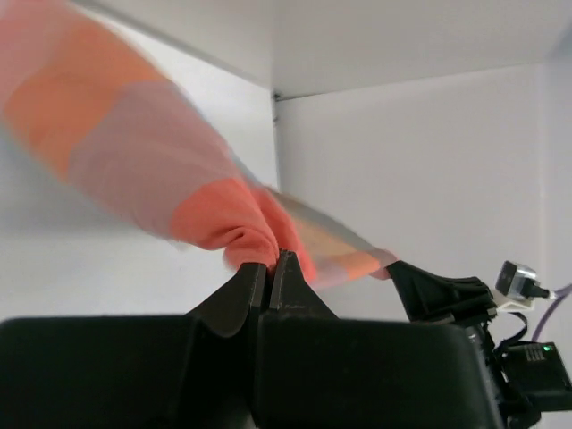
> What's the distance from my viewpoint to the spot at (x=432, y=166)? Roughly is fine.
77 centimetres
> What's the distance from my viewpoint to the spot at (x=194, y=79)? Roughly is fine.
58 centimetres
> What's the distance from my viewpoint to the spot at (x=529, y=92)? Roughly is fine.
68 centimetres
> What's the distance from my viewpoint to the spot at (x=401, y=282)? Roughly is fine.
44 centimetres
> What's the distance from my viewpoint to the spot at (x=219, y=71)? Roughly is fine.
64 centimetres
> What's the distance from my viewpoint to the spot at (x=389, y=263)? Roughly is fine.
44 centimetres
